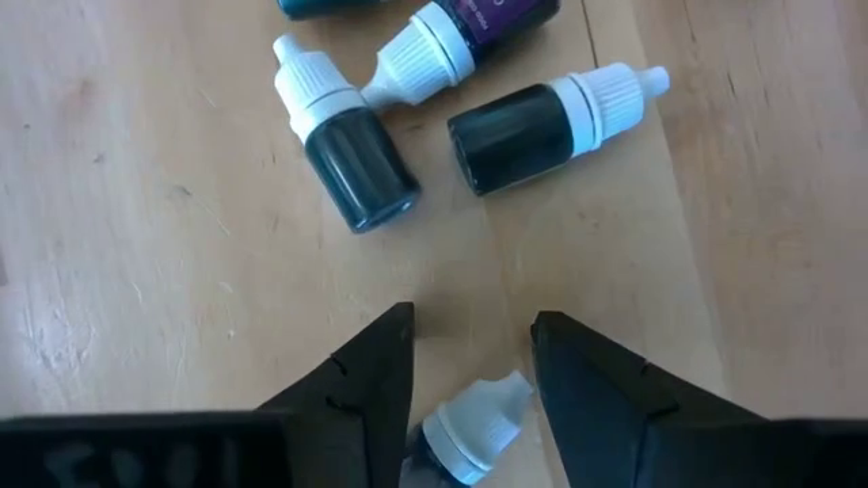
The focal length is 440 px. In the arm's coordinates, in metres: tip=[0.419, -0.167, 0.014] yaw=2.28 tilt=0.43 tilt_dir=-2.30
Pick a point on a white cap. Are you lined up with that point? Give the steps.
White cap: at (478, 423)
Going straight down, the gripper lands at: (478, 325)
Gap right in the picture ≈ 0.000 m
Gap up in the picture ≈ -0.022 m
Picture right, in the arm's axes = (cos(yaw), sin(yaw)) = (cos(2.28), sin(2.28)) = (-0.651, 0.759)
Picture up, in the arm's axes = (-sin(yaw), cos(yaw)) = (-0.759, -0.651)
Move = gap right × picture right + gap up × picture up = 0.000 × (-0.651, 0.759) + (-0.022) × (-0.759, -0.651) = (0.017, 0.014) m
Target = tip + move = (0.419, -0.167) + (0.017, 0.014) = (0.436, -0.153) m
Distance to move = √(0.017² + 0.014²) = 0.022 m
Lined up (within 0.02 m)? 0.022 ≥ 0.02, so no
